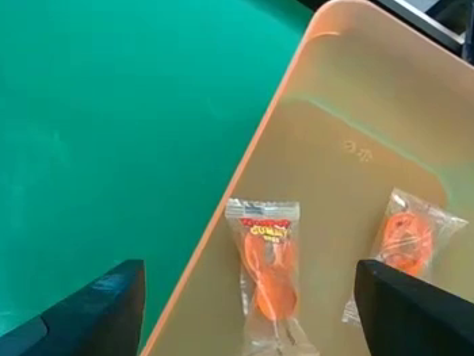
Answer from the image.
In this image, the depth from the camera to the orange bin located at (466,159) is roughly 218 millimetres.
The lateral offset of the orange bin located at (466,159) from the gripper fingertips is 111 millimetres right.
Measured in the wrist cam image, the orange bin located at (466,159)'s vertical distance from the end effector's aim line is 3 millimetres up.
